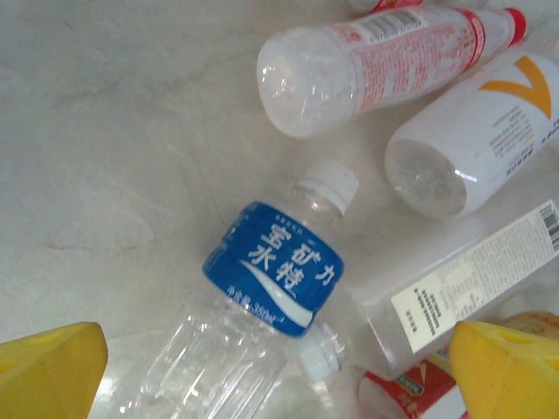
The width across the blue label at (275, 266) works out to 0.059 m.
